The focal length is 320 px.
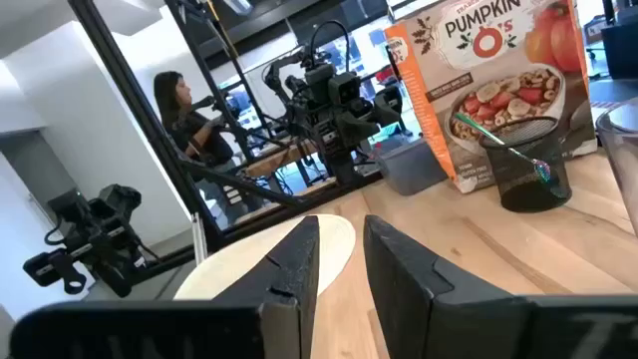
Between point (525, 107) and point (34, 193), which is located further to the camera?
point (34, 193)

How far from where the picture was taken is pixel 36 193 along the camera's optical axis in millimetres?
3546

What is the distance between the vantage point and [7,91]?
3496 mm

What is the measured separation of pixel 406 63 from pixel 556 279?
33.5cm

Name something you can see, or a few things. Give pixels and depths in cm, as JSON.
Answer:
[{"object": "spoon handle", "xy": [477, 127], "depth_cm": 47.6}]

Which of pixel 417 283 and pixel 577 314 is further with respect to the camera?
pixel 417 283

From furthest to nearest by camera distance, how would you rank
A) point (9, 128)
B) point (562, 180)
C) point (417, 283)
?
point (9, 128) → point (562, 180) → point (417, 283)

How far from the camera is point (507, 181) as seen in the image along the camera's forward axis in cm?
41.8

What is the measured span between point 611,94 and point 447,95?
3.079 meters

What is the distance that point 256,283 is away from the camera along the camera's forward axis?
0.063 m

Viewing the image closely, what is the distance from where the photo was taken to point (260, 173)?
2142mm

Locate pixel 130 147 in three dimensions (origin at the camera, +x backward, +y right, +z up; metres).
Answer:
(-3.800, -2.252, 0.386)

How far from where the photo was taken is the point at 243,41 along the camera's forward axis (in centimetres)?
454.1

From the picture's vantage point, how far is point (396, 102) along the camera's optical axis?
0.602m

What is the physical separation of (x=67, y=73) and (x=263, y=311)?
470.9cm

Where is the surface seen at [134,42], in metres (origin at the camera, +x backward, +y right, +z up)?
(-3.765, -2.191, 1.613)

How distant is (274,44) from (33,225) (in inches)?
141.02

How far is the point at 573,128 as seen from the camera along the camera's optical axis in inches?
18.29
